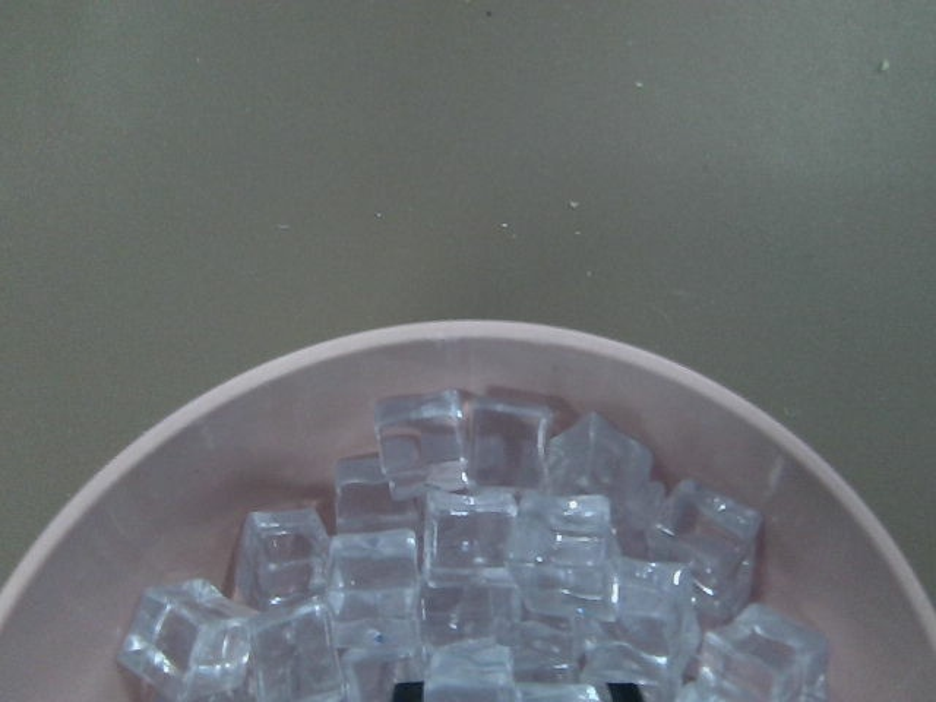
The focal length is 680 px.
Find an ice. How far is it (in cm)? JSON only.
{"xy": [284, 544], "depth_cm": 18.7}
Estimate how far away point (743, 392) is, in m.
0.24
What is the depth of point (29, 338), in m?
0.23
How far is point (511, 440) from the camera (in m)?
0.18
